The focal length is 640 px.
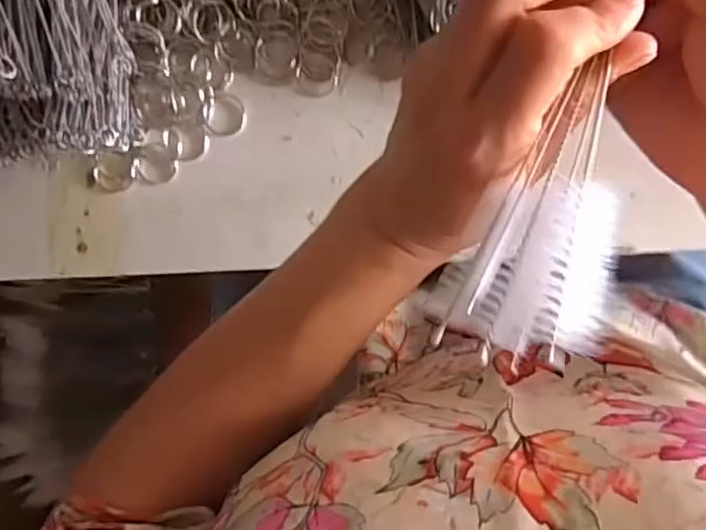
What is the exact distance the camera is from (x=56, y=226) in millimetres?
381

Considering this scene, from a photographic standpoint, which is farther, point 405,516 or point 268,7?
point 268,7

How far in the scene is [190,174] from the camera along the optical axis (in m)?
0.381

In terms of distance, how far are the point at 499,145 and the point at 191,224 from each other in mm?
232

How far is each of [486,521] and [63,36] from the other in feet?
1.042

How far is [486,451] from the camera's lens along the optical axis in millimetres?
219

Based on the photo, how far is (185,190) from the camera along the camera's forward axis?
383 millimetres

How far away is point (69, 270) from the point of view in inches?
15.18

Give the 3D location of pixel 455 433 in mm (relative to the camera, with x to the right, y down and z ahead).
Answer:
(37, 61, 232)

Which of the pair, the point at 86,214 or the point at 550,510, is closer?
the point at 550,510

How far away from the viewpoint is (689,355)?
14.92 inches

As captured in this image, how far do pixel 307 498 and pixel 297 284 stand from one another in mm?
100

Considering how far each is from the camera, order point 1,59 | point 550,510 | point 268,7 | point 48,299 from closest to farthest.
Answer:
1. point 550,510
2. point 1,59
3. point 268,7
4. point 48,299

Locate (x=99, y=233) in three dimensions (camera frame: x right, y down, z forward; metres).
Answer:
(-0.153, -0.019, 0.386)

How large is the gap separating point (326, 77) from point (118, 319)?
63.1 cm

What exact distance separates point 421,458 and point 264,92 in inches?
9.51

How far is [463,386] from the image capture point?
0.886ft

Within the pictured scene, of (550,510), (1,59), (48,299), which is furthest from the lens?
(48,299)

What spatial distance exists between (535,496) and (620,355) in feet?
0.305

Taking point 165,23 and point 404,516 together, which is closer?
point 404,516

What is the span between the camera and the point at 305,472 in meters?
0.229

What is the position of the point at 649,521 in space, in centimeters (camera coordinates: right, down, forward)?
(8.4, 7.3, 18.1)

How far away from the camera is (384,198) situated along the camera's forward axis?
267 mm
